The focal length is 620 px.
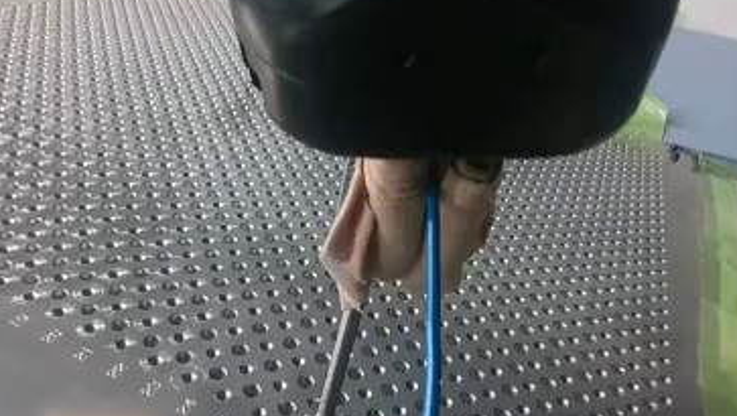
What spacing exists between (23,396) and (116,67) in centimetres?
40.6

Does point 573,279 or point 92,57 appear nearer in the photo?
point 573,279

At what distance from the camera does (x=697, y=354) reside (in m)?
0.415

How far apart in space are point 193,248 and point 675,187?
0.525 metres

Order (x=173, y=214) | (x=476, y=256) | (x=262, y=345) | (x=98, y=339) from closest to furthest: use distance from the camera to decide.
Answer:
(x=98, y=339) < (x=262, y=345) < (x=173, y=214) < (x=476, y=256)

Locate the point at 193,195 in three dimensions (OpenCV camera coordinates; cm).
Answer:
(-12.6, -0.9, 45.1)

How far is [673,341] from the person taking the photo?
1.383ft

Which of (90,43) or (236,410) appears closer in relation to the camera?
(236,410)

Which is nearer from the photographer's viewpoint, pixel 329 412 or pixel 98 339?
pixel 329 412

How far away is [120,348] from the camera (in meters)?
0.319

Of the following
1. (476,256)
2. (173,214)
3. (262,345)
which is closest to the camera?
(262,345)

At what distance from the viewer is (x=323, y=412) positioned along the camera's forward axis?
0.292m

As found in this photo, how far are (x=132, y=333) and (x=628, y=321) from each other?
324 mm

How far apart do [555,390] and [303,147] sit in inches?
11.99

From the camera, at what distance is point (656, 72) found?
3.179 ft

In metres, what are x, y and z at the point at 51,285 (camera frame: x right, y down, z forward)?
(-0.173, 0.042, 0.342)

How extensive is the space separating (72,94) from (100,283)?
25.6 cm

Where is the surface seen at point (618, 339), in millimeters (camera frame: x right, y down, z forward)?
(167, 89, 409)

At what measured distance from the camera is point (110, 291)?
35.1 centimetres

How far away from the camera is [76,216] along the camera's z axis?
0.398 metres

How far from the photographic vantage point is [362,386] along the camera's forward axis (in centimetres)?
32.6

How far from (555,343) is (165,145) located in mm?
334

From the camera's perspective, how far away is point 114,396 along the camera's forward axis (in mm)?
290
